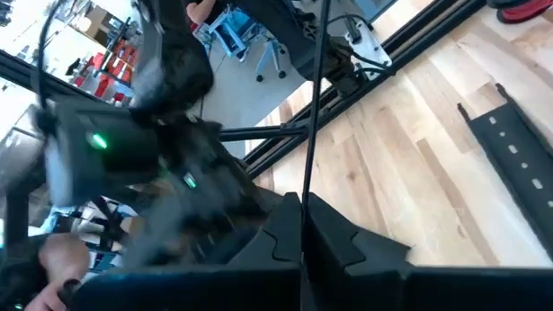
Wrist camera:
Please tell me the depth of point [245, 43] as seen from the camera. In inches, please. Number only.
97
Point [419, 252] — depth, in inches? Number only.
15
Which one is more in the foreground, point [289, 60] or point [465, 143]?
point [465, 143]
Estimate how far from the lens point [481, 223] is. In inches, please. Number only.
13
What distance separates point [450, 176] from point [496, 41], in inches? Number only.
8
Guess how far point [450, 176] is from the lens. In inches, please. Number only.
15
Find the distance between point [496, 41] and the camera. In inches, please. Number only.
16
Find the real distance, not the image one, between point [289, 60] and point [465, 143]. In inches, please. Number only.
89
